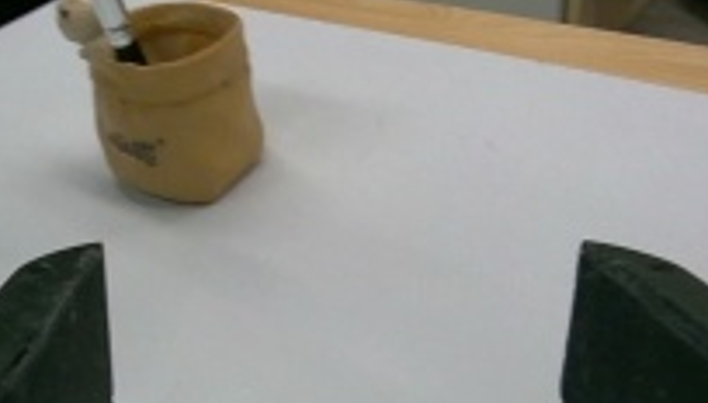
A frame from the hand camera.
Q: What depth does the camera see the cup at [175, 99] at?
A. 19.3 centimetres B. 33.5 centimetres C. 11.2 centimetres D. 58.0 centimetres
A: B
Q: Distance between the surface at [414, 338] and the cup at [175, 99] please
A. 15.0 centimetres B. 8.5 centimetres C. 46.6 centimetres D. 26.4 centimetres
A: A
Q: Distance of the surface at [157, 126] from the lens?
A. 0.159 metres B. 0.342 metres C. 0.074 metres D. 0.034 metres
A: B
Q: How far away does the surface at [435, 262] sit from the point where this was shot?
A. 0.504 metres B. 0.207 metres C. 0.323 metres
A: C
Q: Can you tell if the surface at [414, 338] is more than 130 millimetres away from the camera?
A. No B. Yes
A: B
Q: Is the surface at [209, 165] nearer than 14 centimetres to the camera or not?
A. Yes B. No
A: B
